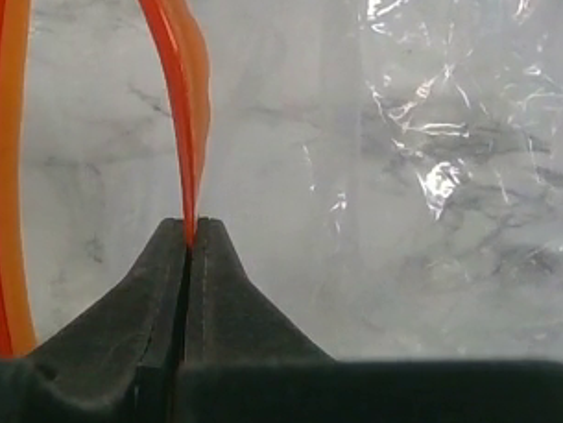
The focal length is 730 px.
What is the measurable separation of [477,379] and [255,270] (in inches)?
11.41

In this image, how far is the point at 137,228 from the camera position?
1.051ft

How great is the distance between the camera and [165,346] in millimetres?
87

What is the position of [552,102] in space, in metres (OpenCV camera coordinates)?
(0.118, -0.048, 0.323)

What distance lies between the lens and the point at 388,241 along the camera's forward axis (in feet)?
1.074

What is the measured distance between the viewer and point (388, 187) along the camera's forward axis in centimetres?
32.4

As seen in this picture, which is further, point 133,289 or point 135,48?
point 135,48

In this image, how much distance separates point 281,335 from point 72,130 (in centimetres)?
24.6

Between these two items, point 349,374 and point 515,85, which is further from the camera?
point 515,85

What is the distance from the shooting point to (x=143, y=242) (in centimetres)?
32.1

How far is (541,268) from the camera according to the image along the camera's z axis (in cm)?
33.3

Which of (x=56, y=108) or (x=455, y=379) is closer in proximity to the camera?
(x=455, y=379)

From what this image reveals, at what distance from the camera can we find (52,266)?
0.321 meters

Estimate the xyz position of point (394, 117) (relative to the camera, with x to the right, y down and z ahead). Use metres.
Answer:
(0.049, -0.042, 0.320)

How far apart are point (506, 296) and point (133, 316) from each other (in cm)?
26.7

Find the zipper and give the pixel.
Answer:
(8, 61)

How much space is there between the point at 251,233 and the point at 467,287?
9.8cm

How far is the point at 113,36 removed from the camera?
0.308 m
